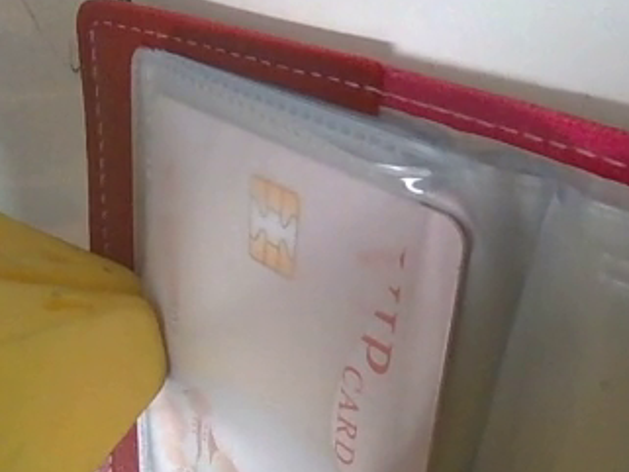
Query: Which of the two, the spot at (38, 265) or the spot at (473, 427), is further from the camera?
1. the spot at (473, 427)
2. the spot at (38, 265)
Result: 2
Query: Say which is more distant from the camera: the spot at (102, 71) or the spot at (579, 439).
1. the spot at (579, 439)
2. the spot at (102, 71)
Result: 2
Query: Give the depth of the spot at (435, 351) relative to the camera.
1. 7.8 centimeters
2. 3.9 centimeters
Result: 1
Query: Calculate the distance from the spot at (504, 261) to the spot at (38, 265).
1. 54.2 centimeters
2. 14.5 centimeters
3. 28.0 centimeters
4. 7.5 centimeters
Result: 4
